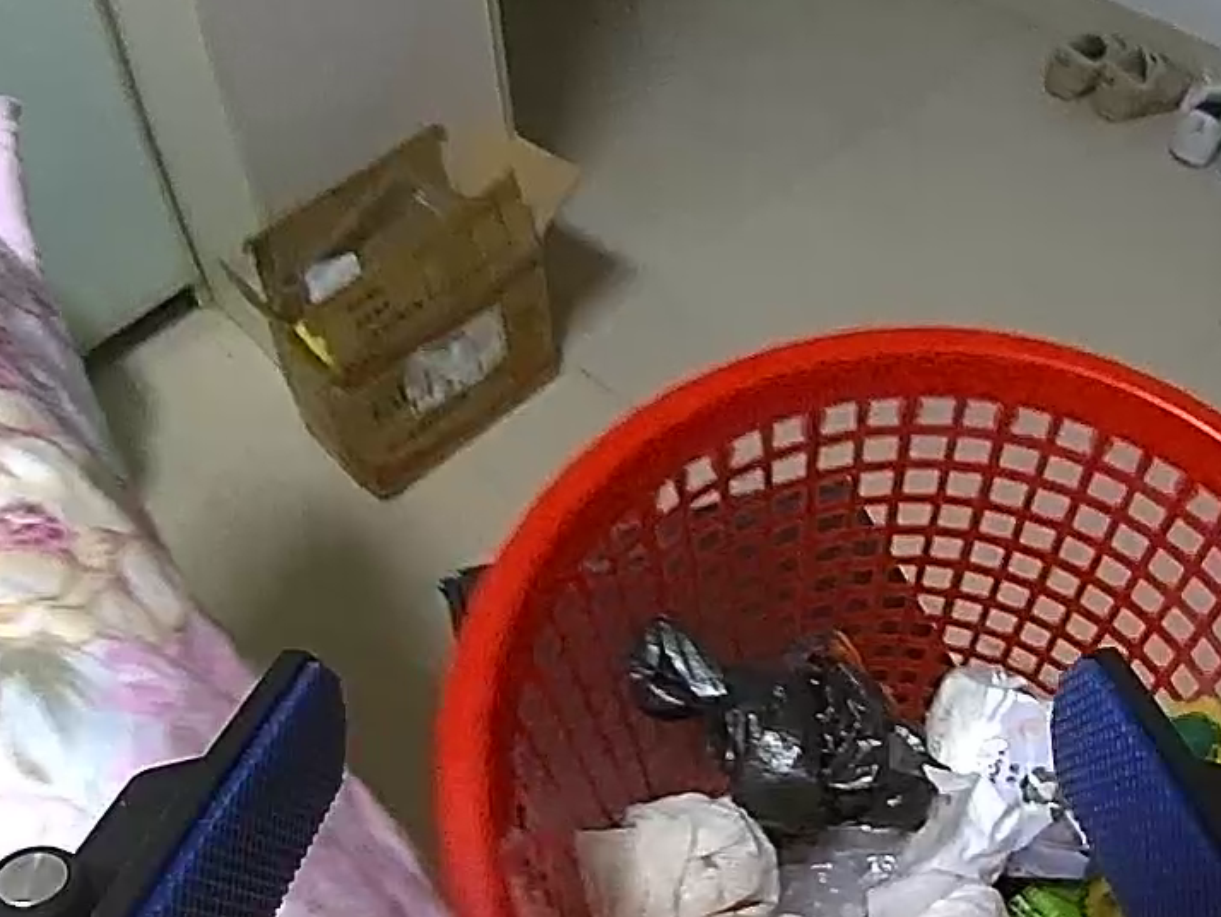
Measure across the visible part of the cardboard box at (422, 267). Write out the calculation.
True span ≈ 29.6 cm
Edges: (364, 170), (507, 409)
Span in pixels = √((507 - 364)² + (409 - 170)²) = 279 px
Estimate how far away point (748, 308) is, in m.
1.26
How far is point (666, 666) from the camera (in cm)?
25.1
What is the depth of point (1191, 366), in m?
1.18
